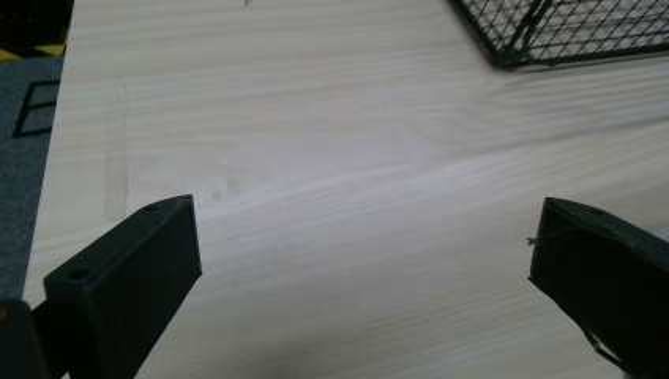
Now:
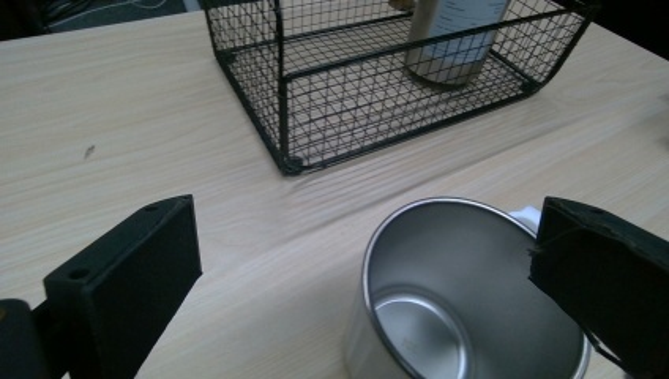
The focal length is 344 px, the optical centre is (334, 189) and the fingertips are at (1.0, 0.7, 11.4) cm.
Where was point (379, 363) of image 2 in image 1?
out of view
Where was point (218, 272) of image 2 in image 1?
[417, 167]
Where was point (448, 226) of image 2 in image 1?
out of view
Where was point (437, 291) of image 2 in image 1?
out of view
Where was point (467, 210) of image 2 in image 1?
out of view
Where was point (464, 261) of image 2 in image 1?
out of view
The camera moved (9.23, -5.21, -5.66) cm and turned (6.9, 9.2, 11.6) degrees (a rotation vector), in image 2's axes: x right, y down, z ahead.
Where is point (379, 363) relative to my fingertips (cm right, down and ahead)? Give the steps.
Same point in image 1: out of view, so can't triangulate
Depth: about 13.2 cm
Right of the camera = (x - centre x) * depth / focal length = (379 - 334) * 13.2 / 344 = 1.7 cm
Down from the camera = (y - centre y) * depth / focal length = (363 - 189) * 13.2 / 344 = 6.7 cm
Offset = (right, down, depth) - fingertips = (1.7, 6.7, 13.2) - (1.0, 0.7, 11.4) = (0.7, 6.0, 1.8) cm
Between the fingers? no
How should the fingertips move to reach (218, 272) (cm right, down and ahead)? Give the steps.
Same point in image 1: (417, 167)
Lens distortion: small
Without the rotation = (417, 167) rotated by (-6.9, -9.2, -11.6) degrees = (359, 198)
Disparity in x = 359 - 218 = 141 px
Pixels from centre = 359 - 334 = 25 px
Depth = (focal length * move right - pixels from centre * move ahead) / disparity = (344 * 9.23 - 25 * (-5.66)) / 141 = (3175.12 - (-141.5)) / 141 = 3316.62 / 141 = 23.5 cm
Right of the camera = (x - centre x) * depth / focal length = (218 - 334) * 23.5 / 344 = -7.9 cm
Down from the camera = (y - centre y) * depth / focal length = (272 - 189) * 23.5 / 344 = 5.7 cm
Offset = (right, down, depth) - fingertips = (-7.9, 5.7, 23.5) - (1.0, 0.7, 11.4) = (-8.9, 5.0, 12.1) cm
Between the fingers? no
